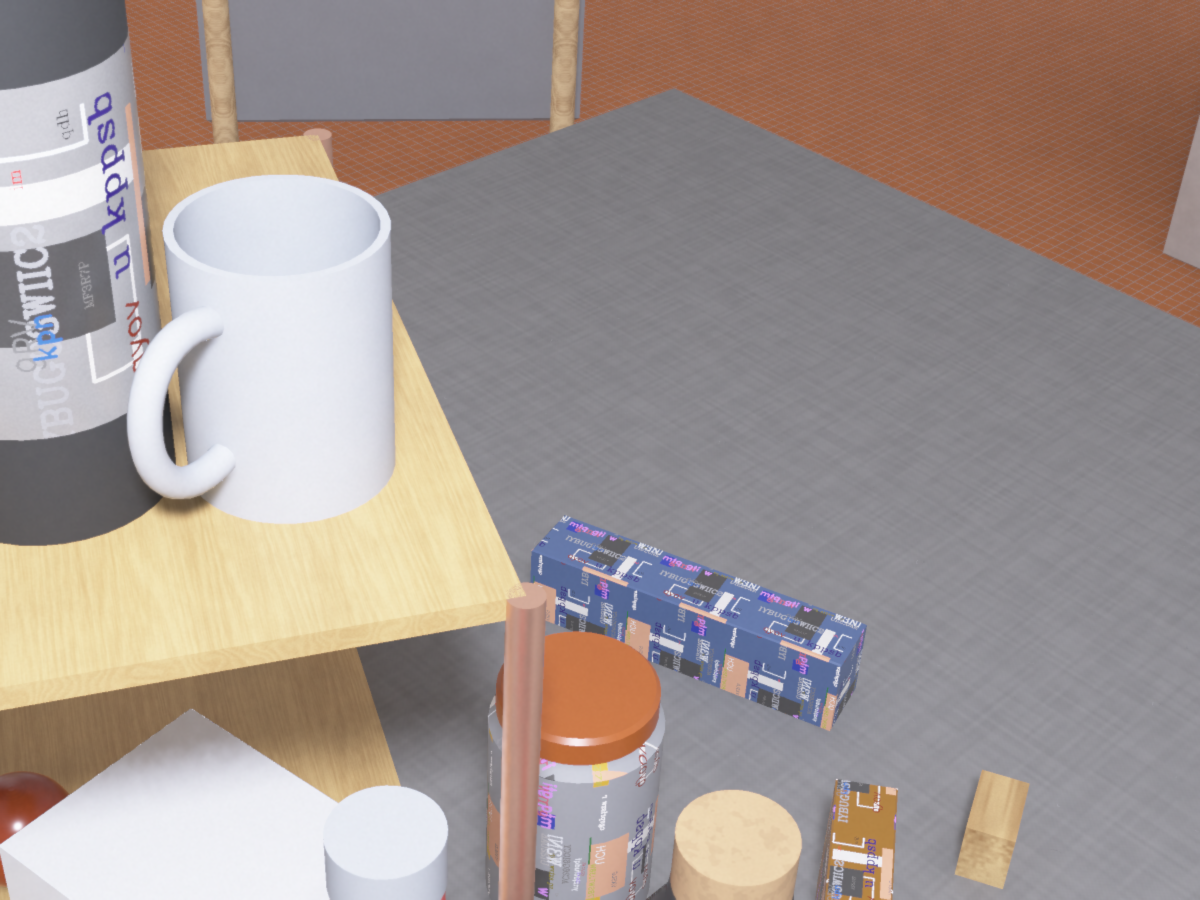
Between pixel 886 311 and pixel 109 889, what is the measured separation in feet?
2.371

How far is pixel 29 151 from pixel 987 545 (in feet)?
2.242

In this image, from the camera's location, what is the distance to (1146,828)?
2.766 feet

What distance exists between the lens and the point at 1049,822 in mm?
843

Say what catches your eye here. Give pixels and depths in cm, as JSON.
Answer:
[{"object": "jar", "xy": [588, 771], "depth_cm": 70.7}, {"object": "box", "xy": [700, 621], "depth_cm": 89.0}]

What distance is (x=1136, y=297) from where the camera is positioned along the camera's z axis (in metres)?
3.064

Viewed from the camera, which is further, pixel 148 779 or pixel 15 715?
pixel 15 715

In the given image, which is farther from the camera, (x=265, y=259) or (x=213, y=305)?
(x=265, y=259)

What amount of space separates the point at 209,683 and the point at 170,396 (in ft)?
1.009

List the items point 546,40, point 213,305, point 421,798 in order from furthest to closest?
point 546,40 > point 213,305 > point 421,798

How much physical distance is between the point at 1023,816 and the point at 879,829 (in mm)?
137

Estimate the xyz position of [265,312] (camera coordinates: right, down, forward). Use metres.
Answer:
(-0.097, -0.040, 0.509)

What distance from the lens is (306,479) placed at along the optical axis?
54.6 cm

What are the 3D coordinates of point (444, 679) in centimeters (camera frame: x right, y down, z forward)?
(-8.0, 11.9, 90.4)

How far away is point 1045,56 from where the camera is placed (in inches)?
155.45

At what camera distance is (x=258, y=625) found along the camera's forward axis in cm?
51.4

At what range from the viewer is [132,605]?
1.701ft

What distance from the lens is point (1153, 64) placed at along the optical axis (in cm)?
394.1
